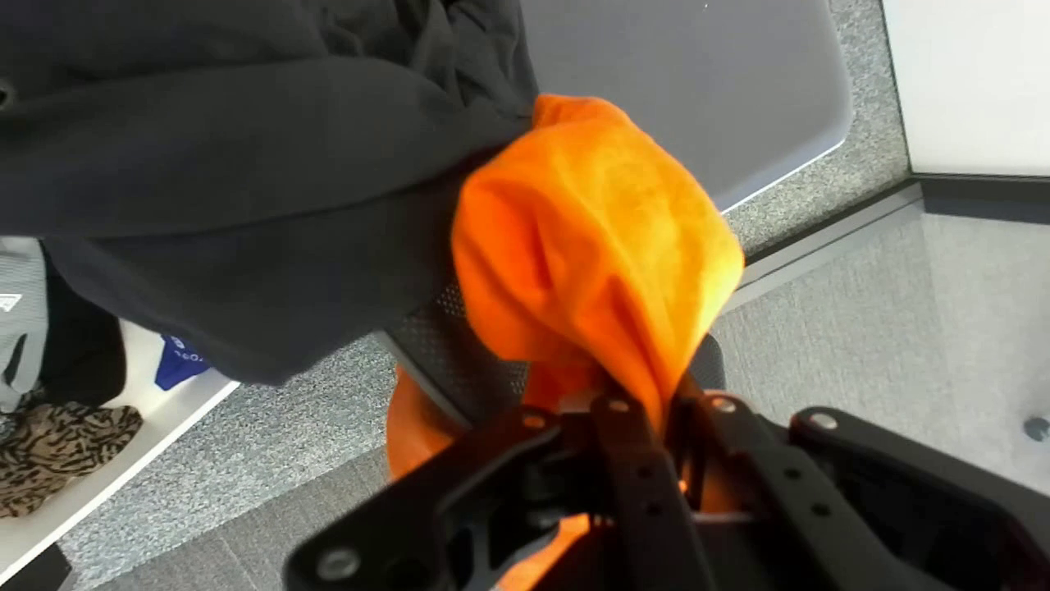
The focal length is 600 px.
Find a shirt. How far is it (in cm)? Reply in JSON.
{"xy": [599, 230], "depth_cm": 13.8}
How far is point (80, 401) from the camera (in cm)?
58.8
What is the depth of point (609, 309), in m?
0.14
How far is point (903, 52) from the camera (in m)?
1.47
